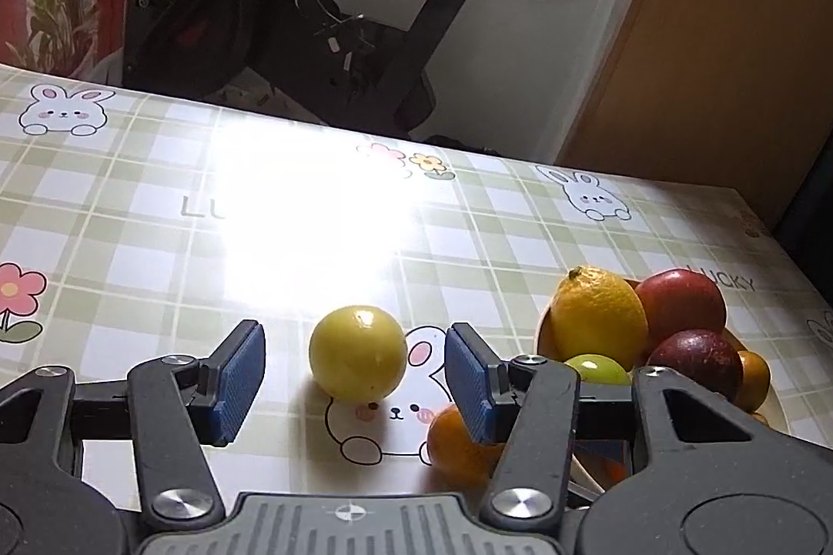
[request] If the green fruit located at <604, 368> were nudged toward the picture's centre line, which way would it travel, left or right?
[reply] Left
[request] Suppose the round yellow fruit located at <356, 350> is dragged straight away from the green fruit located at <604, 368>. Which way does it move in the camera's view, right or left?
[reply] Left
